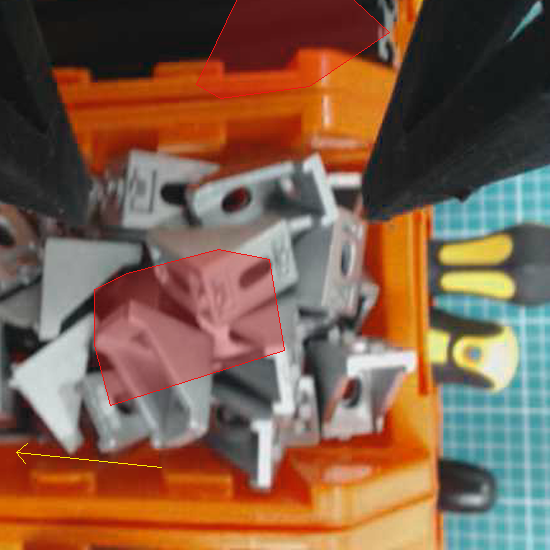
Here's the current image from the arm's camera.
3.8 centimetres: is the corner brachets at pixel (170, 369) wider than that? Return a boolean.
false
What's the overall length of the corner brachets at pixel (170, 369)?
4 centimetres
